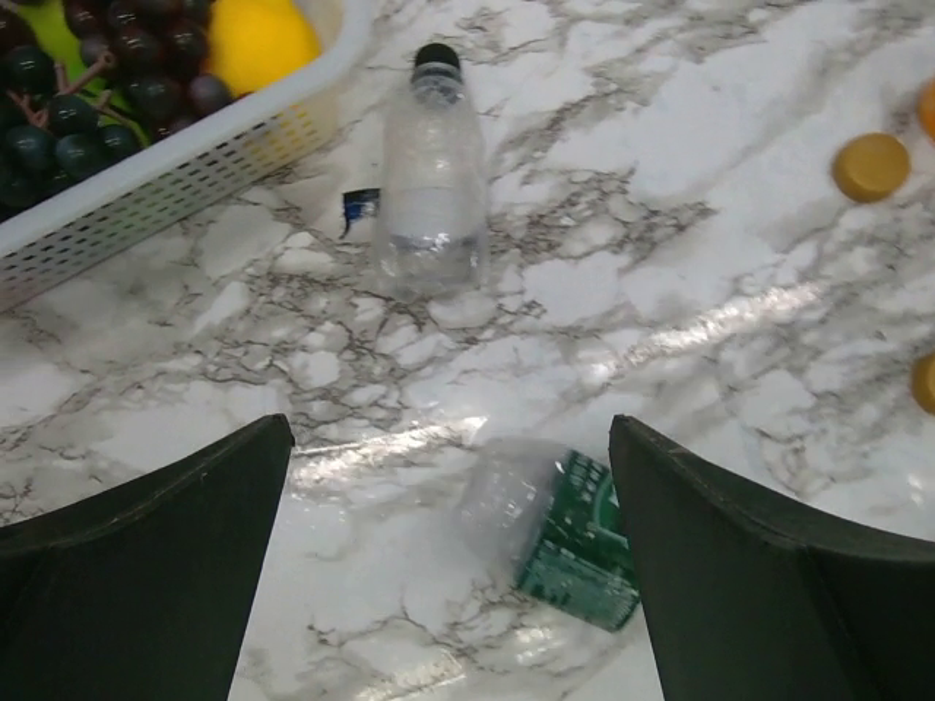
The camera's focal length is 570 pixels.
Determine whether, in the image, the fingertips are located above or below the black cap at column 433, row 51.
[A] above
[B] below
B
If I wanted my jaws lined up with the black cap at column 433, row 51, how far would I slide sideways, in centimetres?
1.6 cm left
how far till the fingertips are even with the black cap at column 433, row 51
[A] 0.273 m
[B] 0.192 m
A
